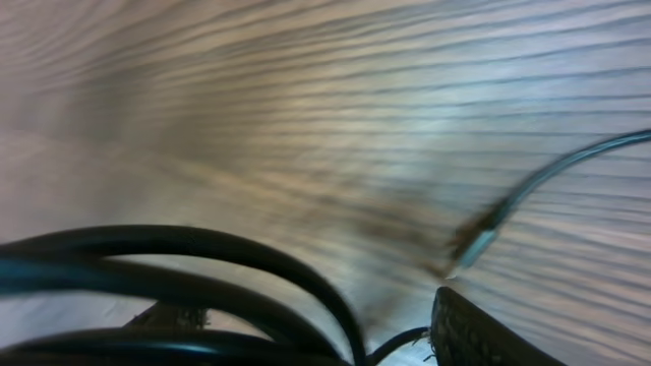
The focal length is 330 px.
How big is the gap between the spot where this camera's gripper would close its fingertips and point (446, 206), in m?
0.097

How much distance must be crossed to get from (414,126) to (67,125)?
30.3 cm

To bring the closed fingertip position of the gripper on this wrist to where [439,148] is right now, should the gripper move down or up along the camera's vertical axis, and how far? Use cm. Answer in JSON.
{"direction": "up", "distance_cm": 5.1}

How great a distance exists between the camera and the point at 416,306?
0.175 meters

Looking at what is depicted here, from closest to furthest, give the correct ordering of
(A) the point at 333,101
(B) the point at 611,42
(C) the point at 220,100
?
(B) the point at 611,42
(A) the point at 333,101
(C) the point at 220,100

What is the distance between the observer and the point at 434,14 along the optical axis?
0.531ft

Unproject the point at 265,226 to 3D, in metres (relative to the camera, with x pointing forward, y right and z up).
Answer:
(0.211, -0.036, -0.029)

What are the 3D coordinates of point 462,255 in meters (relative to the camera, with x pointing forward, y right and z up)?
(0.164, 0.070, -0.037)

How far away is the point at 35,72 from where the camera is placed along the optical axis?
0.309 meters

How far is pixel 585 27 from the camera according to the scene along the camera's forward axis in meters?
0.138

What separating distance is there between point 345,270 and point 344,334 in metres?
0.040

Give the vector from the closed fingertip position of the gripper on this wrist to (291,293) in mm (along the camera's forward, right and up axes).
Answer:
(115, -20, -36)

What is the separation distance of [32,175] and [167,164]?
189 millimetres

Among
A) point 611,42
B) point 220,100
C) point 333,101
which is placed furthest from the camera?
point 220,100

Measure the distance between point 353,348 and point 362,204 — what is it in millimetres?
83

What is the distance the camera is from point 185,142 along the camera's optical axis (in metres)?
0.235

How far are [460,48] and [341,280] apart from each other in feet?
0.453

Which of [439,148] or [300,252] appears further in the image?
[300,252]

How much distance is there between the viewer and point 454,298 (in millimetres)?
83

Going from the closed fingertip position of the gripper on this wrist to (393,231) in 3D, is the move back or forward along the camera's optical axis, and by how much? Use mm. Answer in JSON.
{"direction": "forward", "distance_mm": 83}

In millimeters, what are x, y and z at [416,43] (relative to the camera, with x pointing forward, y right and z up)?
(166, 48, 70)

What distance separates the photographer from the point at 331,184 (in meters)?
0.191

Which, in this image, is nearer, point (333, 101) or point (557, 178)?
point (557, 178)

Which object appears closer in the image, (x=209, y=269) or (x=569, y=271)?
(x=569, y=271)

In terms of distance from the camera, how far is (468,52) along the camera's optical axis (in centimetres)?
15.7

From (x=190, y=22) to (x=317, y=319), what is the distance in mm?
215

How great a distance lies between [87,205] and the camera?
288 millimetres
